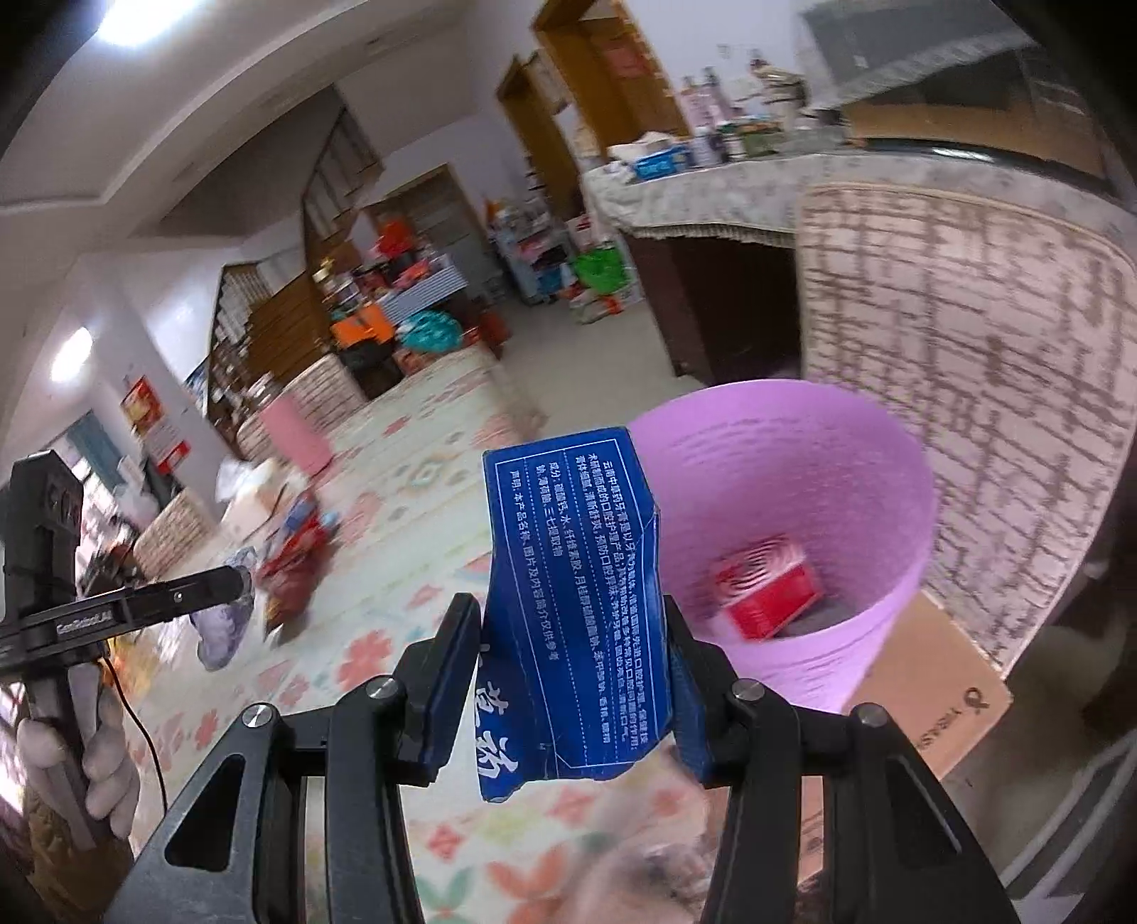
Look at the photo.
### Would taping a card over the left half of the image leave the purple perforated bin seen at (744, 463) mostly uncovered?
yes

### Sorting detections by x descending, would the purple perforated bin seen at (744, 463) come after or before an object sitting exactly at the image centre?
before

